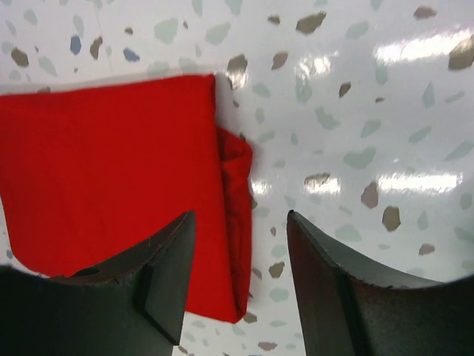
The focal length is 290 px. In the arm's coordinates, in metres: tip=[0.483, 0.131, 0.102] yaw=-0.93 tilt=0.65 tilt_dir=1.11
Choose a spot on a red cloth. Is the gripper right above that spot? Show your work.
Red cloth: at (104, 163)
Spot straight below the gripper: (277, 173)
Offset right in the picture ≈ -0.161 m
Offset up in the picture ≈ -0.002 m
Picture right, in the arm's axes = (cos(yaw), sin(yaw)) = (cos(-0.93), sin(-0.93)) = (0.598, -0.802)
Picture up, in the arm's axes = (-sin(yaw), cos(yaw)) = (0.802, 0.598)
Move = offset right * picture right + offset up * picture up = -0.161 * (0.598, -0.802) + (-0.002) * (0.802, 0.598) = (-0.098, 0.128) m
New position = tip + move = (0.483, 0.131) + (-0.098, 0.128) = (0.385, 0.259) m
Length of the move = sqrt((-0.098)^2 + 0.128^2) = 0.161 m
Lined up (within 0.02 m)? 0.161 >= 0.02, so no
